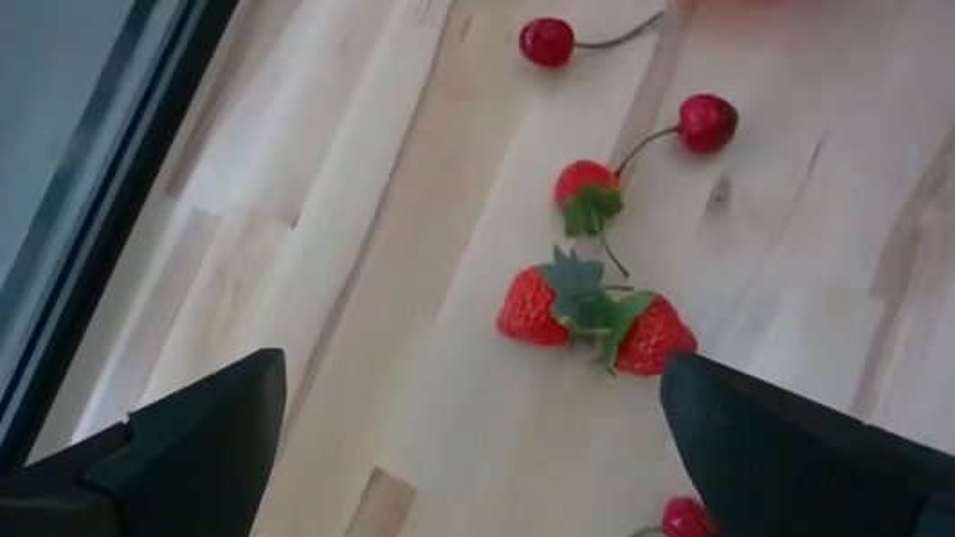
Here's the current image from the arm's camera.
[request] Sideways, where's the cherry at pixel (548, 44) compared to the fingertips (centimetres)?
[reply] right by 4
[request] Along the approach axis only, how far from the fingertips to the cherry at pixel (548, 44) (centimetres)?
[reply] 18
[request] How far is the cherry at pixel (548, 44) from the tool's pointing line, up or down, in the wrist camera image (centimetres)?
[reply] up by 6
